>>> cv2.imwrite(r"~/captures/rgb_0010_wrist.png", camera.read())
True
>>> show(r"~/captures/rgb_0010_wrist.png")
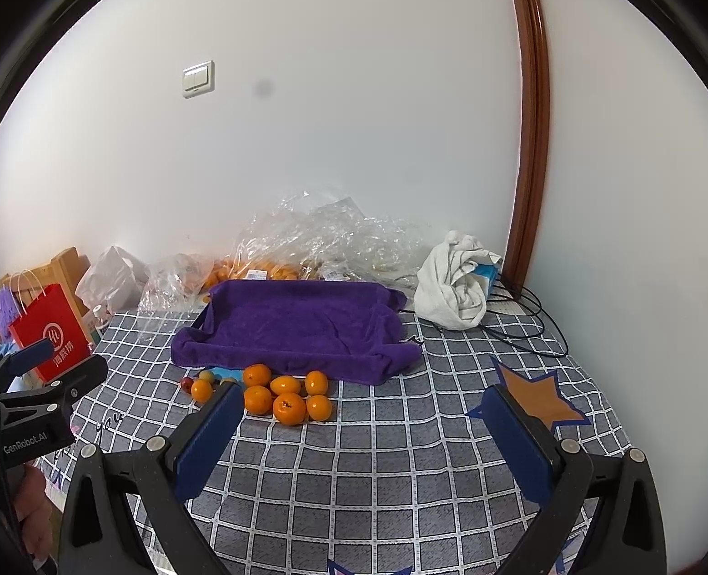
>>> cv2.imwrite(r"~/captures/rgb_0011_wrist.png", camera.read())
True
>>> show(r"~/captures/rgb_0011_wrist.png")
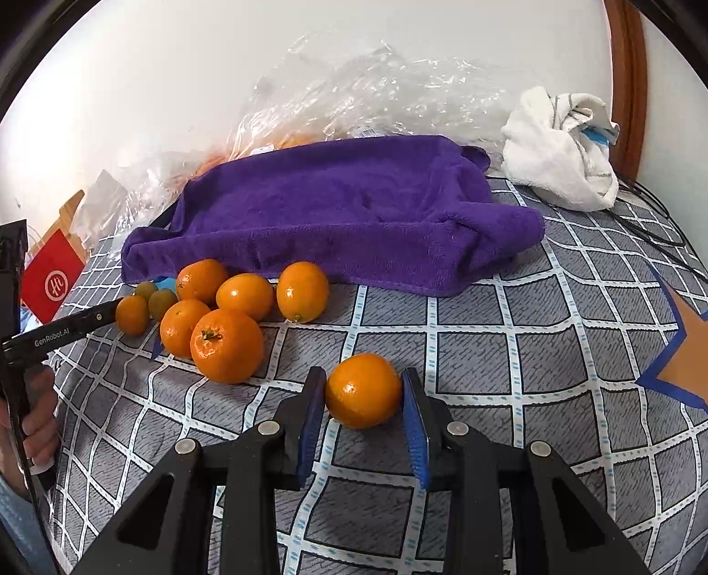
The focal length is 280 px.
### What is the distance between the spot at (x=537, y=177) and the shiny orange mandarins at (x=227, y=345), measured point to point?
~27.1 cm

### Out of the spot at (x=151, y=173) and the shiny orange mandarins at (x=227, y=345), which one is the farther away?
The spot at (x=151, y=173)

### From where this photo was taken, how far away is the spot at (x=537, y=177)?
~20.0 cm

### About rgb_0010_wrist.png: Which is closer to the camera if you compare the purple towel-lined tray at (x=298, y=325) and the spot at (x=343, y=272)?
The purple towel-lined tray at (x=298, y=325)

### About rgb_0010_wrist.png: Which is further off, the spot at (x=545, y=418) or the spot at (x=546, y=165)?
The spot at (x=546, y=165)

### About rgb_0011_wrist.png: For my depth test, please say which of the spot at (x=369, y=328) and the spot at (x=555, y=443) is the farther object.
The spot at (x=369, y=328)

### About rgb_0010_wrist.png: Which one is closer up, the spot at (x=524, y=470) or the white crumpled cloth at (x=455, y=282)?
The spot at (x=524, y=470)

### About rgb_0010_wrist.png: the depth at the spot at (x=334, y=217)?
~62.9 cm

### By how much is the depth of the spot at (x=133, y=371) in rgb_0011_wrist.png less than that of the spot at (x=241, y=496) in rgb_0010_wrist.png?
6.9 cm

